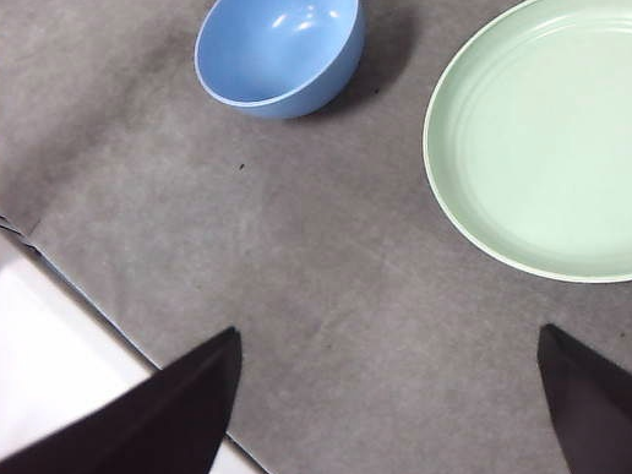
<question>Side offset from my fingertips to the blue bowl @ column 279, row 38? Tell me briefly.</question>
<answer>Something like 91 mm left.</answer>
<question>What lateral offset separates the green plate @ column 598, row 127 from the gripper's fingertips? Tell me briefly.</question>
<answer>I'd say 129 mm right.</answer>
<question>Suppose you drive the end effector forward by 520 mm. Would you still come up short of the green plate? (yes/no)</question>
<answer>No</answer>
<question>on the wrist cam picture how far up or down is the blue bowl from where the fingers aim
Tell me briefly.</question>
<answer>Just 40 mm up.</answer>
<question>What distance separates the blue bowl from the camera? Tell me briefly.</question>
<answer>It's about 459 mm away.</answer>
